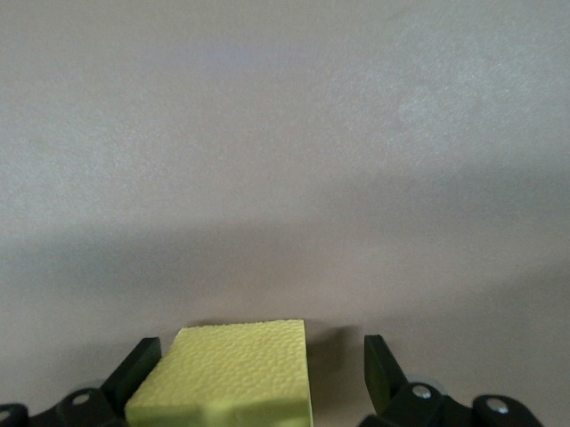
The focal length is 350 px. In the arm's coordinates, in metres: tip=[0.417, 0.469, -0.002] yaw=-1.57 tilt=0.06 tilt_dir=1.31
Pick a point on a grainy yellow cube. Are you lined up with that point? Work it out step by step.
Grainy yellow cube: pixel (228, 373)
Spot straight below the gripper: (264, 340)
Gap right in the picture ≈ -0.009 m
Gap up in the picture ≈ 0.007 m (measured parallel to the ground, though from here the point appears below the landing spot)
Picture right, in the arm's axes = (cos(yaw), sin(yaw)) = (cos(-1.57), sin(-1.57)) = (0.001, -1.000)
Picture up, in the arm's axes = (-sin(yaw), cos(yaw)) = (1.000, 0.001)
Move = gap right × picture right + gap up × picture up = -0.009 × (0.001, -1.000) + 0.007 × (1.000, 0.001) = (0.007, 0.009) m
Target = tip + move = (0.417, 0.469) + (0.007, 0.009) = (0.424, 0.478) m
Length of the move = √(0.007² + 0.009²) = 0.011 m
Lined up (within 0.02 m)? 0.011 < 0.02, so yes
